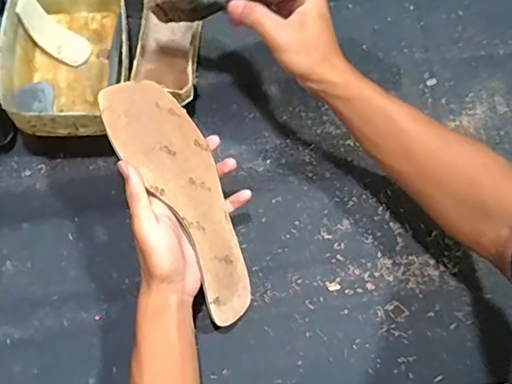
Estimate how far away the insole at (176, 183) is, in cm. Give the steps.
Edges: (118, 83), (248, 308)
True size ≈ 24.1 cm
Size in pixels = √((248 - 118)² + (308 - 83)²) = 260 px
Focal length ≈ 520 px
Depth = focal length · true size / size in pixels = 520 · 24.1 / 260 = 48.2 cm
